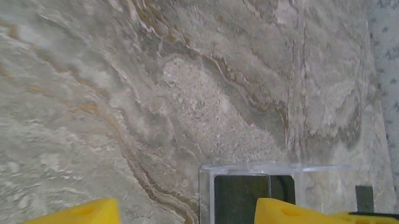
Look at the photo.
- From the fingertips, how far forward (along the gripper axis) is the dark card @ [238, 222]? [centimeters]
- 7.1 centimeters more.
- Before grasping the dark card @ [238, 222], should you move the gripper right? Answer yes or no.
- yes
